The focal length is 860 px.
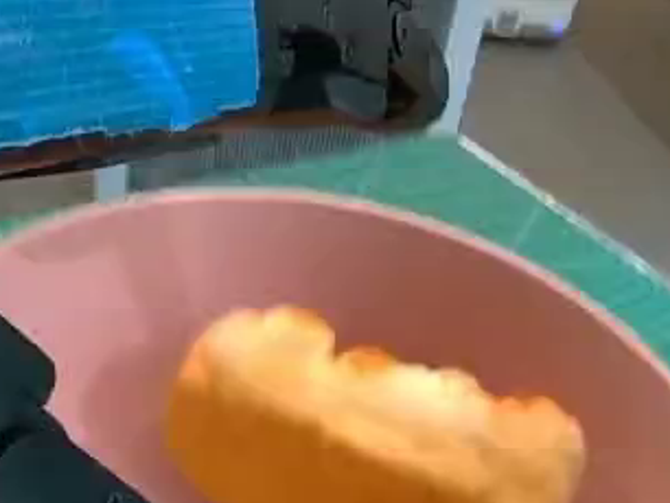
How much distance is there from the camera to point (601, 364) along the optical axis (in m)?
0.232

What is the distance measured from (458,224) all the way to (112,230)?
0.237 metres

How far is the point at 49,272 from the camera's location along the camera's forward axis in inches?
8.87

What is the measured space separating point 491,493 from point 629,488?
4.2 centimetres

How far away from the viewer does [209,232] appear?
9.97 inches

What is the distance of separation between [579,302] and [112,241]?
130 mm

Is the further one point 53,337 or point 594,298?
point 594,298

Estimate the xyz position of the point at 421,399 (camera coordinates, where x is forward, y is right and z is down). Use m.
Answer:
(0.216, 0.021, 0.037)

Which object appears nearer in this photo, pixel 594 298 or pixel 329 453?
pixel 329 453

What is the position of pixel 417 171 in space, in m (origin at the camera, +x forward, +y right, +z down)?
(0.479, 0.044, -0.044)

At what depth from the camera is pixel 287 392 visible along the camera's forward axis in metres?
0.219

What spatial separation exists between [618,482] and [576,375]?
0.029 metres

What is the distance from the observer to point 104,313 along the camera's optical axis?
0.241 metres

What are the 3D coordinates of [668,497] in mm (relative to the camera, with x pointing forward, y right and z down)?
(209, 78, 58)

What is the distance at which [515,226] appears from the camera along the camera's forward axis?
0.446 meters

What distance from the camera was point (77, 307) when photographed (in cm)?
23.4

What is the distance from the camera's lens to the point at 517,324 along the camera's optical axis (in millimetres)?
247

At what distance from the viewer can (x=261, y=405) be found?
22.0 cm

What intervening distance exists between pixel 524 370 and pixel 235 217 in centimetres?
9.4

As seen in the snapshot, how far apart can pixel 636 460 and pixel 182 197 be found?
0.458 feet
